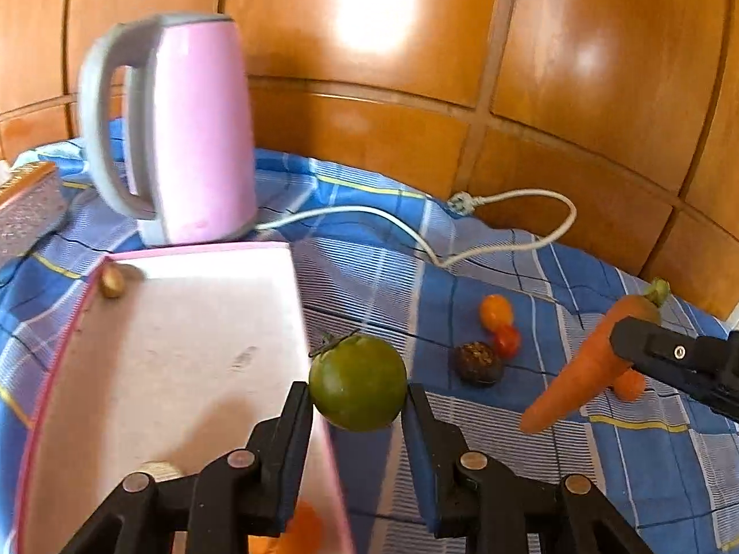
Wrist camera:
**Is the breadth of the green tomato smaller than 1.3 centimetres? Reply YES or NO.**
NO

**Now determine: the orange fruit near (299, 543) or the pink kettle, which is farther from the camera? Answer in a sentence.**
Checking the orange fruit near (299, 543) against the pink kettle, the farther from the camera turns out to be the pink kettle.

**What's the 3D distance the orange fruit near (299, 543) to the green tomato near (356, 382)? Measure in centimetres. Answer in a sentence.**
The orange fruit near (299, 543) and the green tomato near (356, 382) sit about 9.8 centimetres from each other.

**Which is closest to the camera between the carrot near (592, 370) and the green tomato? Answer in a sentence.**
Weighing the carrot near (592, 370) against the green tomato for camera distance, the nearer is the green tomato.

